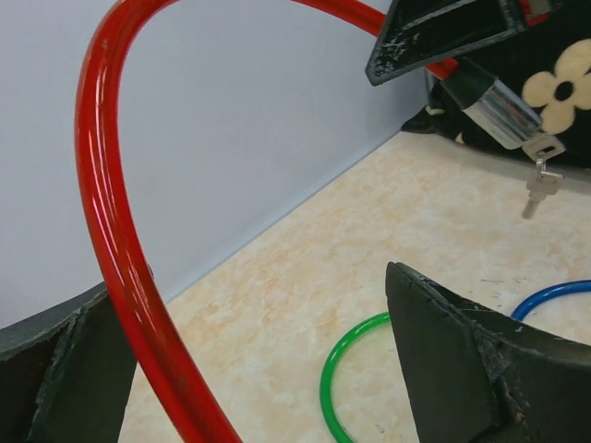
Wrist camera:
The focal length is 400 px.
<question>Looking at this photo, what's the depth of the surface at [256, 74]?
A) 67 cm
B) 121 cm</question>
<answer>A</answer>
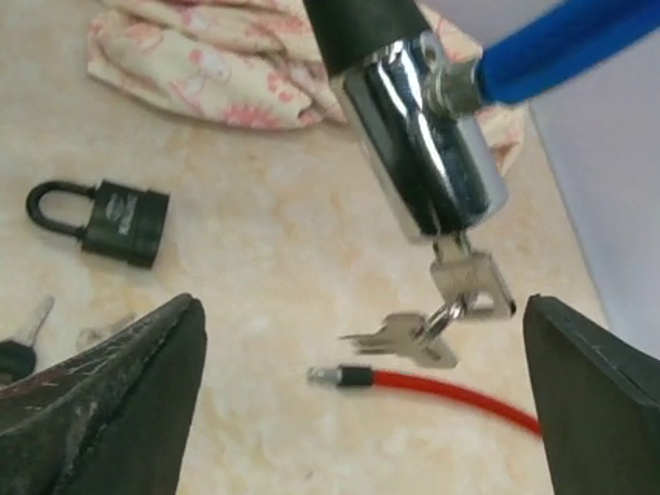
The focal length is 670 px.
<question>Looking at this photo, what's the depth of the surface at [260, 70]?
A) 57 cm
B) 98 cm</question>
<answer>A</answer>
